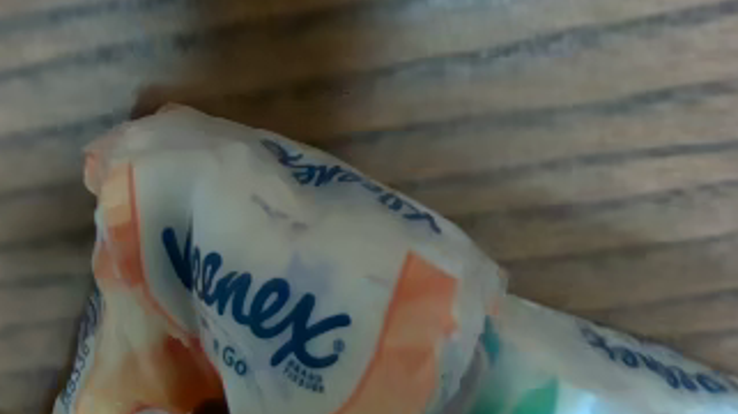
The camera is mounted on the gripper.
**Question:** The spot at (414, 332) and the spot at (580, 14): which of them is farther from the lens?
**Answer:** The spot at (580, 14).

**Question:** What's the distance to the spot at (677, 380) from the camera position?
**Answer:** 10.1 centimeters.

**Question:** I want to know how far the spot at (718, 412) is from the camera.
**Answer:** 9.8 centimeters.

